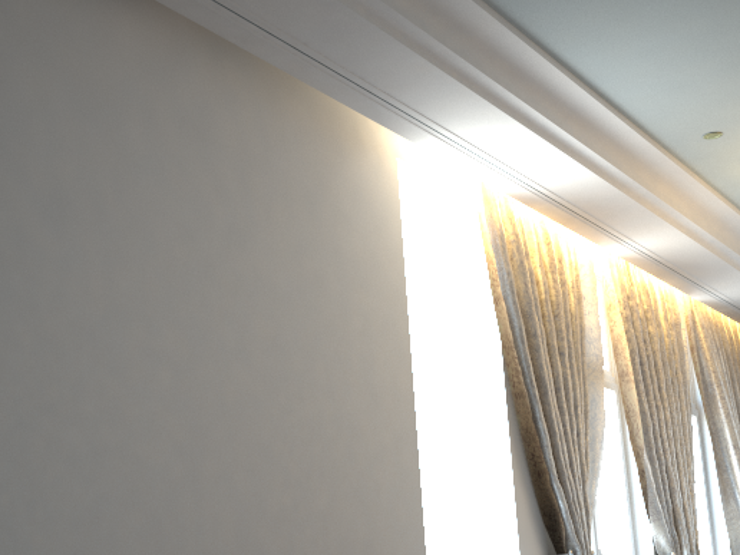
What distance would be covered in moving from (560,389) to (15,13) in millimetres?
5437

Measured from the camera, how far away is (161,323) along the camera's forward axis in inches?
240

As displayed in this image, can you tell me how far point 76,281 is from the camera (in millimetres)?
5659

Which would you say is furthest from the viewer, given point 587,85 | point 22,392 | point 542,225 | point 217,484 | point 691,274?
point 691,274

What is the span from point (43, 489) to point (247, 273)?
1.95 meters

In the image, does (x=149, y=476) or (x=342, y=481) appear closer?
(x=149, y=476)

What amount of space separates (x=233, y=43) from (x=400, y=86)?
1.00 metres

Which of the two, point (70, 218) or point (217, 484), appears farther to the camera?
point (217, 484)

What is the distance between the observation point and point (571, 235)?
10.8m

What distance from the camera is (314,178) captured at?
7.59 metres

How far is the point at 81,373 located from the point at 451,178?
13.9ft

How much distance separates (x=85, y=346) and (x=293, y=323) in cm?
169

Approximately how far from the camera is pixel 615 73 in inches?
320

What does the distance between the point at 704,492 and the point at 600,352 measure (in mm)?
3672

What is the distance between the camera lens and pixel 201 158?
6.65 meters

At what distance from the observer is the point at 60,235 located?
563 cm

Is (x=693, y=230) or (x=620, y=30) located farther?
(x=693, y=230)

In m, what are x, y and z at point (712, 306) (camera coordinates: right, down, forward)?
(3.60, 0.31, 13.51)

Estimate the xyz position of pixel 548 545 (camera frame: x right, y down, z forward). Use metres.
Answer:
(1.34, 2.01, 9.45)

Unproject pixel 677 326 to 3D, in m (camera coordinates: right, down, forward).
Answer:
(3.05, 0.49, 12.72)

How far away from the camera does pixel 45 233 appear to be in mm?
5552

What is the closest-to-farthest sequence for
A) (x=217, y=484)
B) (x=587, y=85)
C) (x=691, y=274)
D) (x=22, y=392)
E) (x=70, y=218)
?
(x=22, y=392) → (x=70, y=218) → (x=217, y=484) → (x=587, y=85) → (x=691, y=274)

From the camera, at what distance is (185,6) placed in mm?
6301
